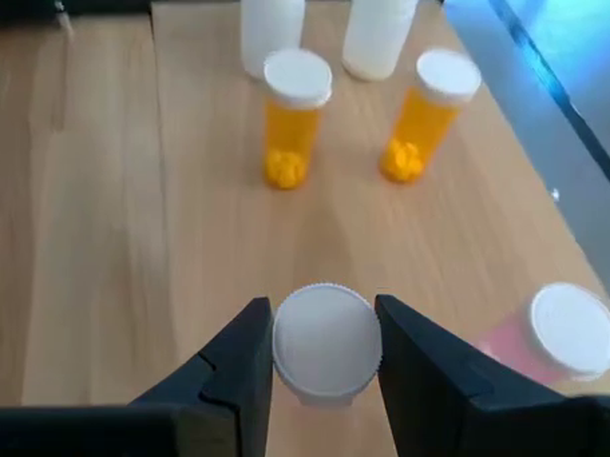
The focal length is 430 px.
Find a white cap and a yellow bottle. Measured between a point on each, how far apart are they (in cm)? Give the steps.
White cap: at (327, 341), depth: about 9.4 cm
Yellow bottle: at (443, 91), depth: about 16.7 cm
Difference in the image plane: about 9.5 cm
Depth difference = 16.7 - 9.4 = 7.3 cm
Distance = sqrt(difference in the image plane^2 + depth difference^2) = sqrt(9.5^2 + 7.3^2) = 12.0 cm
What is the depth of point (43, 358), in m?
0.299
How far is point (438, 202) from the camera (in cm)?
20.8
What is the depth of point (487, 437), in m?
0.055
